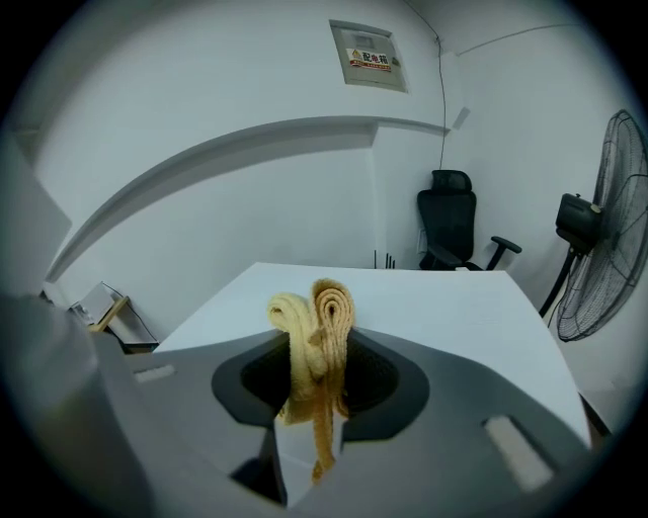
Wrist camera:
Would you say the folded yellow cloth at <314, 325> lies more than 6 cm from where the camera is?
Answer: Yep
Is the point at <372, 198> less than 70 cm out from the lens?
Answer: Nope
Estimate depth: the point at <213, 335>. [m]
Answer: It's 0.16 m away.
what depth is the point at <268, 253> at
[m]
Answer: About 1.02 m.
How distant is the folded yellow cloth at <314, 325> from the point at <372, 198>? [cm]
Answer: Around 110 cm.
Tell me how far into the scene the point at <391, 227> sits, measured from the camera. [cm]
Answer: Roughly 105 cm from the viewpoint.
